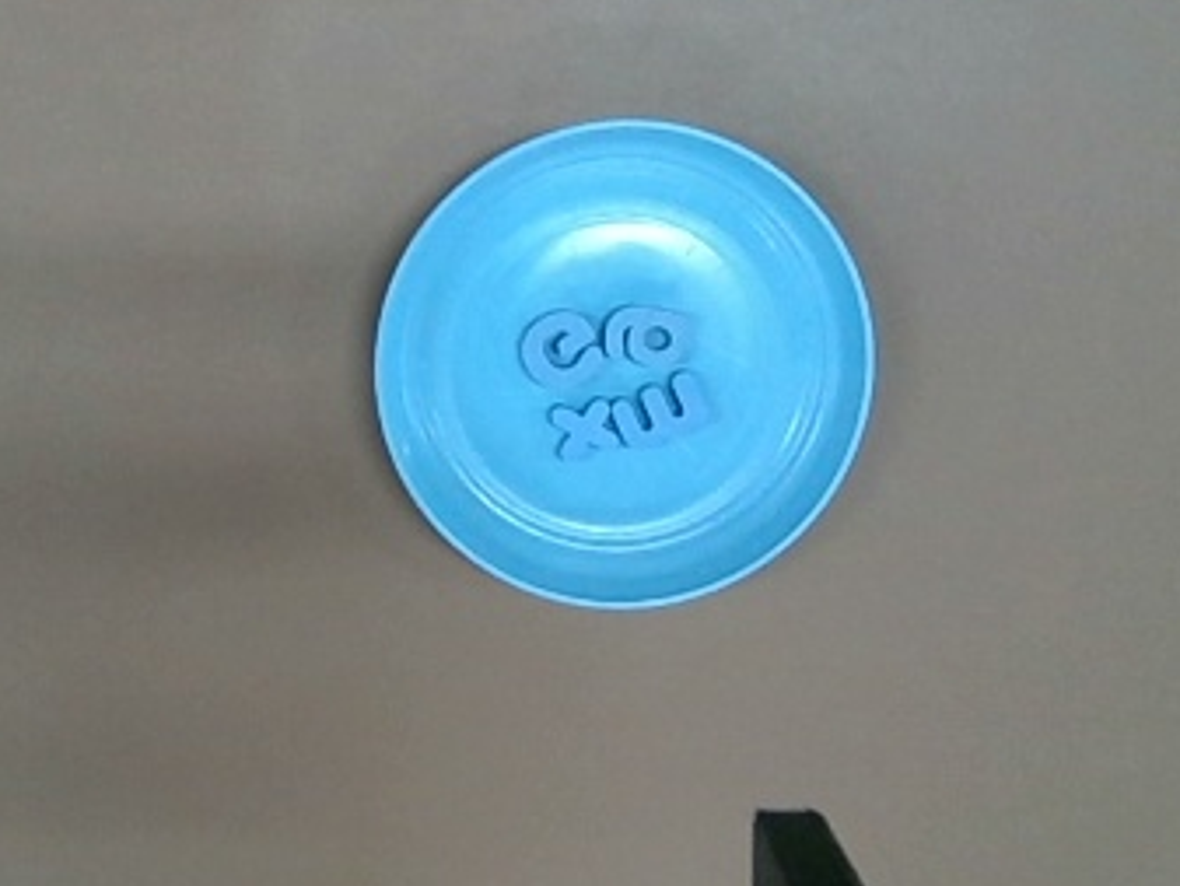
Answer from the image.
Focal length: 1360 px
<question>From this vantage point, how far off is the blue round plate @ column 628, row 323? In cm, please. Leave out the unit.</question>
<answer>55.2</answer>
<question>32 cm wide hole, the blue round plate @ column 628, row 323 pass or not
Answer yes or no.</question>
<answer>Yes</answer>
